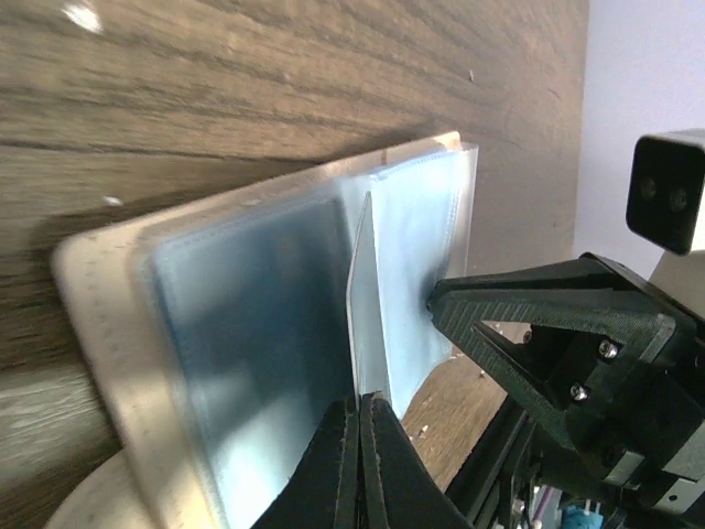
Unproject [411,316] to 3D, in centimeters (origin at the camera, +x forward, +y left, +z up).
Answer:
(17.0, -2.1, -1.9)

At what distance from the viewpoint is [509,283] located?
0.18m

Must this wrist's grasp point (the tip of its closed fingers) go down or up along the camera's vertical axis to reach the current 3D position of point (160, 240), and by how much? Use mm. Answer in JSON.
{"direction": "up", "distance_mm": 40}

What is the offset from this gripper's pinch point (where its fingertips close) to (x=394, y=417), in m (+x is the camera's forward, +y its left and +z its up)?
(-0.012, -0.007, 0.006)

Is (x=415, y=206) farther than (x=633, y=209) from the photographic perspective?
No

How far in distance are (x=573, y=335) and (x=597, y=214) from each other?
0.51 m

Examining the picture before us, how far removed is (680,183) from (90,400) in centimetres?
19.5

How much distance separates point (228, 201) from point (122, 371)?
40 millimetres

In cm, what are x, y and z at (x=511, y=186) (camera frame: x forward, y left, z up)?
(30.5, -11.0, 5.8)

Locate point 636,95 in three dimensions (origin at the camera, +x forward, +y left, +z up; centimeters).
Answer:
(57.2, -37.4, 23.2)

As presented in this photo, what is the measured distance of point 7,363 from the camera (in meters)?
0.07

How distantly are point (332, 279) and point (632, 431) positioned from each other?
0.13 meters

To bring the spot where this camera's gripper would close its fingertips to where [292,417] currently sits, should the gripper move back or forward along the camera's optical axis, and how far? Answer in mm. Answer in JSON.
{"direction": "forward", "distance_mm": 21}

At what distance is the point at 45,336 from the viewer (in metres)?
0.07

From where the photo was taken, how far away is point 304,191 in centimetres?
11.3

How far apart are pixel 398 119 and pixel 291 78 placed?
0.06 meters

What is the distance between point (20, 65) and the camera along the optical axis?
6.5 cm

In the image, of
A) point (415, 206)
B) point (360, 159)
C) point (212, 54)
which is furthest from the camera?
point (415, 206)

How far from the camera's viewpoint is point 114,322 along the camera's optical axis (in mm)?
78

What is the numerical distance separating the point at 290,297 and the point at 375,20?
0.326 feet

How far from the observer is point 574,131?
1.730 ft

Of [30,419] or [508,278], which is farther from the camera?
[508,278]

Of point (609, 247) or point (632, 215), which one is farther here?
point (609, 247)

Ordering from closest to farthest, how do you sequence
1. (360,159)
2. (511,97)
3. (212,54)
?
(212,54) → (360,159) → (511,97)

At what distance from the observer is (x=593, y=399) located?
16.3cm

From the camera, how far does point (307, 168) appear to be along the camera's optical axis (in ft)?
0.40

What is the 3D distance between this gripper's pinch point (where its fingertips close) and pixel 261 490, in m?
0.04
